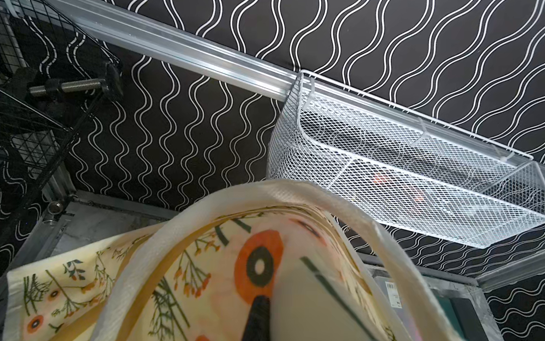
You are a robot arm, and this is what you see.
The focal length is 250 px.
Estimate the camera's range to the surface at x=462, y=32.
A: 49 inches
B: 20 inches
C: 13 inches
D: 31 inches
C

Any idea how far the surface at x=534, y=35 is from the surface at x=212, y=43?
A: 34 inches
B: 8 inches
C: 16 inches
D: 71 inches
C

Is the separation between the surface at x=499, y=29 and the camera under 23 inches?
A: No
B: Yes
B

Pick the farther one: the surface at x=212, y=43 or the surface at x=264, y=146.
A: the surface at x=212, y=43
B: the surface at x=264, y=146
B

